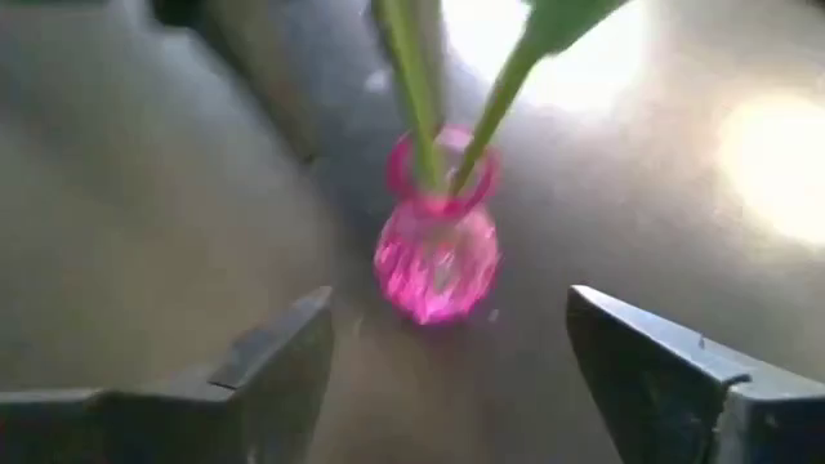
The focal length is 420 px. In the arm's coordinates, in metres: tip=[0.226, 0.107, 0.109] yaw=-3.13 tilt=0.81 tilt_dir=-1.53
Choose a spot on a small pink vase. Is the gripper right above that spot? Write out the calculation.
Small pink vase: at (431, 277)
Going straight down, the gripper lands at: (448, 366)
Offset right in the image ≈ -0.008 m
Offset up in the image ≈ 0.027 m
Image right, in the arm's axes = (cos(yaw), sin(yaw)) = (cos(-3.13), sin(-3.13)) = (-1.000, -0.012)
Image up, in the arm's axes = (-sin(yaw), cos(yaw)) = (0.012, -1.000)
Move = offset right * image right + offset up * image up = -0.008 * (-1.000, -0.012) + 0.027 * (0.012, -1.000) = (0.008, -0.027) m
Target = tip + move = (0.226, 0.107) + (0.008, -0.027) = (0.234, 0.080) m
Length of the move = sqrt(0.008^2 + (-0.027)^2) = 0.028 m
Lined up (within 0.02 m)? 0.028 >= 0.02, so no
